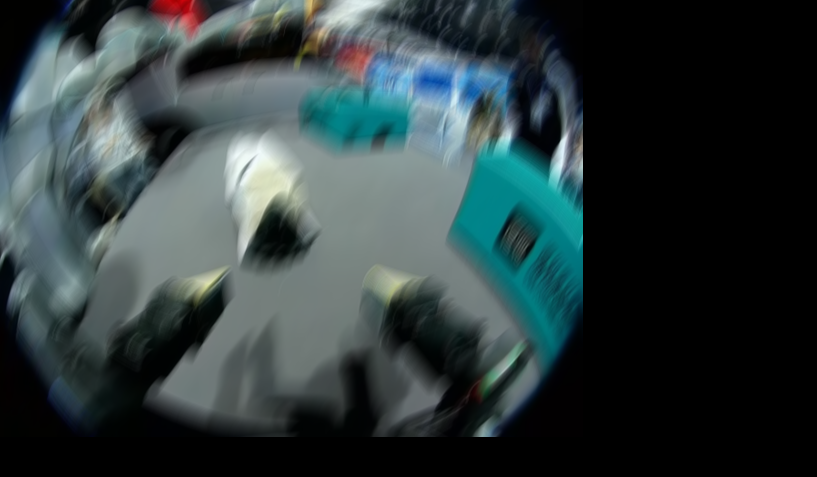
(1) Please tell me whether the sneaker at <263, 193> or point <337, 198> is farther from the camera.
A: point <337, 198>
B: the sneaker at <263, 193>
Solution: A
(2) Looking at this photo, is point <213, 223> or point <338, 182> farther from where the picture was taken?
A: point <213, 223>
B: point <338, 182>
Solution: B
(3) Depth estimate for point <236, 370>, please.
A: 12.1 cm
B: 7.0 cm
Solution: A
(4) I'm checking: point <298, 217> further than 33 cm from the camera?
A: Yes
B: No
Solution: B
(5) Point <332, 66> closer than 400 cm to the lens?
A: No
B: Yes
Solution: B
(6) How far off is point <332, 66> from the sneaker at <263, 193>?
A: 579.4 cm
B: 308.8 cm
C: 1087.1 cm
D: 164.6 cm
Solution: B
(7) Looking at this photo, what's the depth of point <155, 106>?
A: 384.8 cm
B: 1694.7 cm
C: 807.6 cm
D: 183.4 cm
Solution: D
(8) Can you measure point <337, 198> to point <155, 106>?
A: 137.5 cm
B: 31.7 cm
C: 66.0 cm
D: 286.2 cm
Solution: D
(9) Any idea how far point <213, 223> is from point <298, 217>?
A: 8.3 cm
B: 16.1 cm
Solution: B
